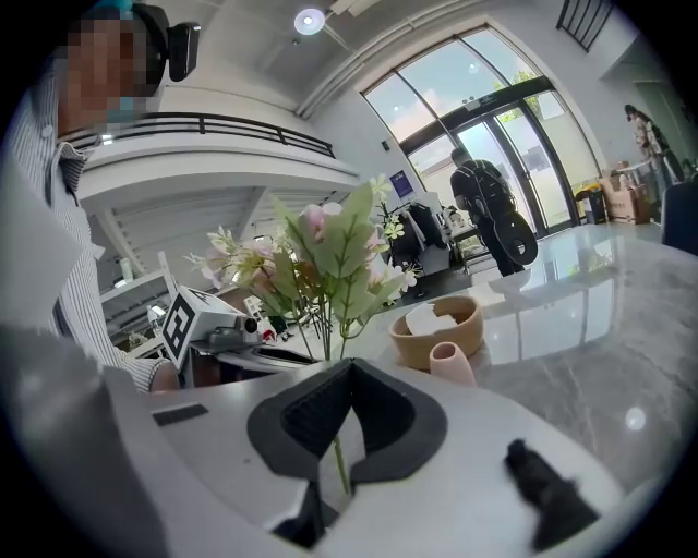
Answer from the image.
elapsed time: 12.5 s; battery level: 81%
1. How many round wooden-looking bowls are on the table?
There is one bowl on the table.
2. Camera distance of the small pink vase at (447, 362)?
Approx. 0.18 meters
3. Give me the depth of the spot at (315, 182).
Approx. 2.41 meters
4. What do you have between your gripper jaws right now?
I have the stem of a bunch of artificial-looking flowers between my jaws.
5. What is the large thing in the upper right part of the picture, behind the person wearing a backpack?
It is a set of glass doors with windows above them.
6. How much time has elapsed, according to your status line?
12.5 seconds
